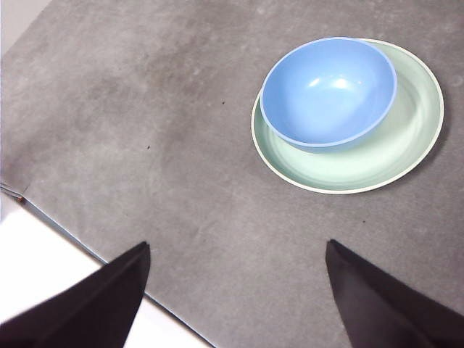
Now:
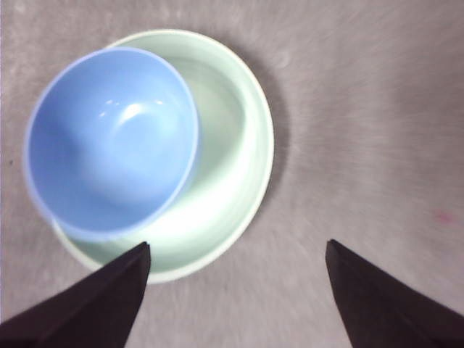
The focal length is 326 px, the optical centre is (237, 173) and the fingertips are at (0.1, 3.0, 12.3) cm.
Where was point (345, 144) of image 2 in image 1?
out of view
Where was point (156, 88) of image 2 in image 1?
[364, 72]
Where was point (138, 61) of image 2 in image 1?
[360, 50]
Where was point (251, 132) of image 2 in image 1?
[419, 123]
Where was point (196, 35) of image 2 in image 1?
[398, 47]
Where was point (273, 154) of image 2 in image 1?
[434, 141]
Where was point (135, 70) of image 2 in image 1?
[354, 56]
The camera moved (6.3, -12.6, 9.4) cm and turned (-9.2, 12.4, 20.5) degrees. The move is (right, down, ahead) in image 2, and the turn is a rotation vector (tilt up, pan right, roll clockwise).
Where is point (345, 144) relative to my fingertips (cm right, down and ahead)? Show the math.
In image 1: out of view, so can't triangulate
Depth ≈ 25.0 cm
Right of the camera = (x - centre x) · depth / focal length = (345 - 237) · 25.0 / 326 = 8.3 cm
Down from the camera = (y - centre y) · depth / focal length = (144 - 173) · 25.0 / 326 = -2.2 cm
From the fingertips = (right, down, depth) - fingertips = (8.3, -2.2, 25.0) - (0.1, 3.0, 12.3) = (8.2, -5.2, 12.7) cm
Between the fingers? no
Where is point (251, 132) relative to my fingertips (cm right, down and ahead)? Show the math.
In image 1: (419, 123)
Lens distortion: small
Corrected for the turn = (419, 123) rotated by (9.2, -12.4, -20.5) degrees = (307, 28)
Parallax in y = 28 - 132 = -104 px
Pixels from centre = 28 - 173 = -145 px
Depth = (focal length · move down - pixels from centre · move ahead) / parallax = (326 · (-12.6) - (-145) · 9.4) / (-104) = (-4107.6 - (-1363)) / (-104) = -2744.6 / (-104) = 26.4 cm
Right of the camera = (x - centre x) · depth / focal length = (251 - 237) · 26.4 / 326 = 1.1 cm
Down from the camera = (y - centre y) · depth / focal length = (132 - 173) · 26.4 / 326 = -3.3 cm
From the fingertips = (right, down, depth) - fingertips = (1.1, -3.3, 26.4) - (0.1, 3.0, 12.3) = (1.0, -6.3, 14.1) cm
Between the fingers? no
